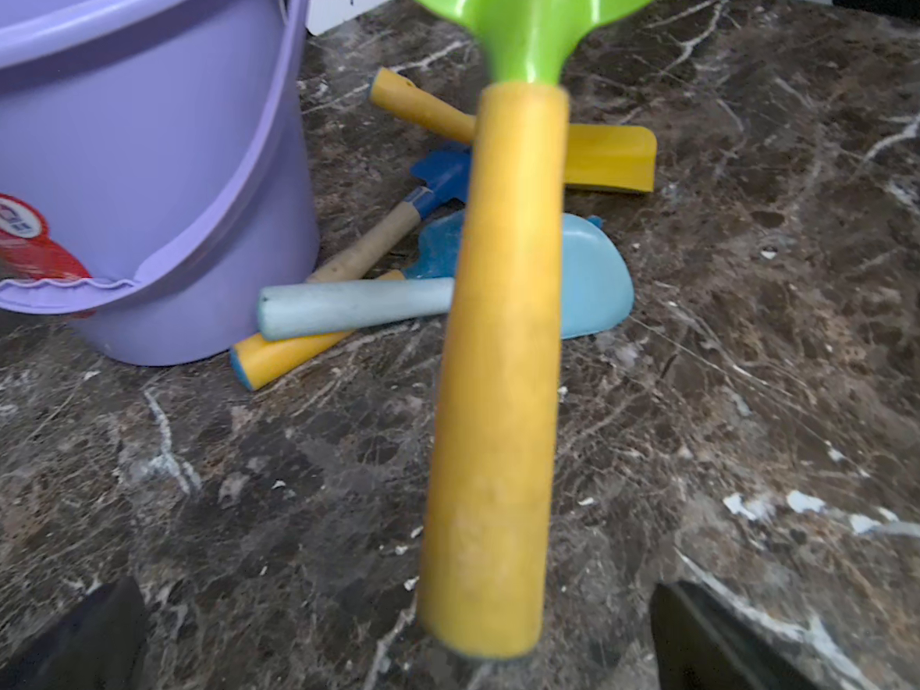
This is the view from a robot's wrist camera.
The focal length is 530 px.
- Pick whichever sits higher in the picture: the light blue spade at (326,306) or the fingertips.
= the light blue spade at (326,306)
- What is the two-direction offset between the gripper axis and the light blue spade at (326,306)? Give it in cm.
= left 3.4 and down 2.9
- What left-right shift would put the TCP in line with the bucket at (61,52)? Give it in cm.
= left 10.4
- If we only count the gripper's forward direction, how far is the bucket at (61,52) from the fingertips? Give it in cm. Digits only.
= 11.7
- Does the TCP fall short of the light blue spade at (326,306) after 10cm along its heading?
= yes
